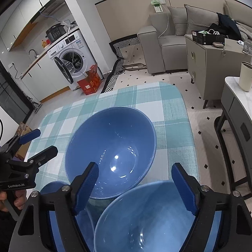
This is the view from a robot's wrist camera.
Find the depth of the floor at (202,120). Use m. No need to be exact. Around 0.70 m.
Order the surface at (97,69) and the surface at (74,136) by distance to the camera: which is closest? The surface at (74,136) is the nearer one.
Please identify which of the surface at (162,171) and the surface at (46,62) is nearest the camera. I'd say the surface at (162,171).
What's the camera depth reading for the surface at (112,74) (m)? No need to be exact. 1.53 m, roughly.
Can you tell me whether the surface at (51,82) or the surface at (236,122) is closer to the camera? The surface at (236,122) is nearer the lens.
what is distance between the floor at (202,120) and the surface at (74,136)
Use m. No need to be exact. That's roughly 0.80 m.
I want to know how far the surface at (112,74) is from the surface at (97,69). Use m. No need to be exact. Around 0.22 m, point to point.
